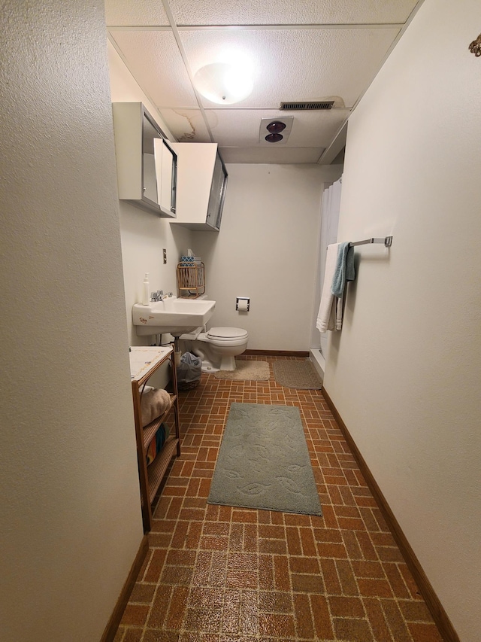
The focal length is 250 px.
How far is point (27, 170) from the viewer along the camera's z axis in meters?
0.48

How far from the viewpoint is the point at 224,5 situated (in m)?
1.17

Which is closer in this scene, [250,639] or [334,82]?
[250,639]

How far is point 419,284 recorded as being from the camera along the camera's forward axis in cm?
107

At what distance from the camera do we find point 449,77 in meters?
0.93

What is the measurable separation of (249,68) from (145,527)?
2.58 m

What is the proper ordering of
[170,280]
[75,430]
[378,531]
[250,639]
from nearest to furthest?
1. [75,430]
2. [250,639]
3. [378,531]
4. [170,280]

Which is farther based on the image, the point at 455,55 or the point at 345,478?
the point at 345,478

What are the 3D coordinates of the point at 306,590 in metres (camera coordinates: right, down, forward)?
(0.26, 1.08, 1.01)

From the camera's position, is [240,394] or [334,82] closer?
[334,82]

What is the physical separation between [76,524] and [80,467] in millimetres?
137

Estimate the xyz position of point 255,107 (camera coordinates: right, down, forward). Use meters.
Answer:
(0.11, -1.61, 1.88)

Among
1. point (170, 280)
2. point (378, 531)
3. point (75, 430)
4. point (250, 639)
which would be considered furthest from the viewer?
point (170, 280)

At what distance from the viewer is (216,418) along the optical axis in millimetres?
2088

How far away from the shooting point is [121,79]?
1.48m

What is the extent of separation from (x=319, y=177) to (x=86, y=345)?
10.5ft

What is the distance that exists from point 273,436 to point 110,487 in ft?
4.20

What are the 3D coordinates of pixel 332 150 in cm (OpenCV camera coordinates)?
(94, -173, 255)

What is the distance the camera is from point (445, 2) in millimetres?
976

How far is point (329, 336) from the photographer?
2219mm

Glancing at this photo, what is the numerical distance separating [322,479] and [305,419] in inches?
22.9

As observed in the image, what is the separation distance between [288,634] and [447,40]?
227cm

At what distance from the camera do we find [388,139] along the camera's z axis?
1.35 m
